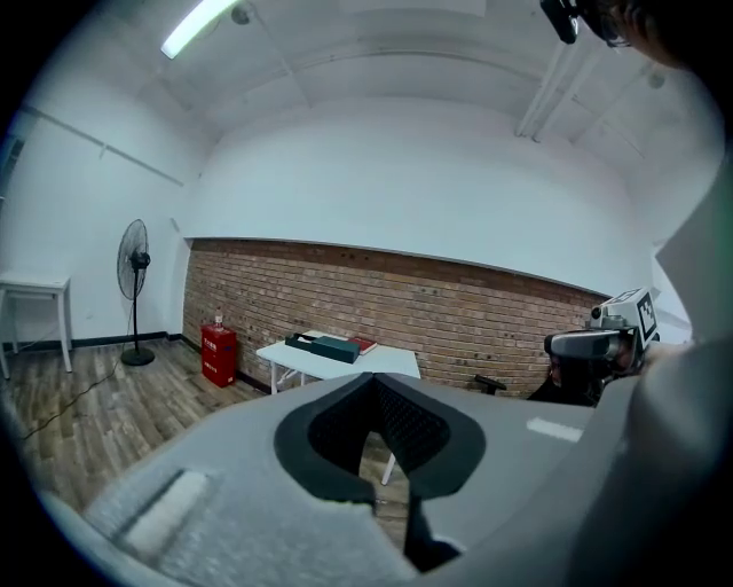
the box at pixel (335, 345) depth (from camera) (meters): 0.89
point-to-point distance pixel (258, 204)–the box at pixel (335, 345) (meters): 1.46
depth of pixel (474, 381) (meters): 1.10
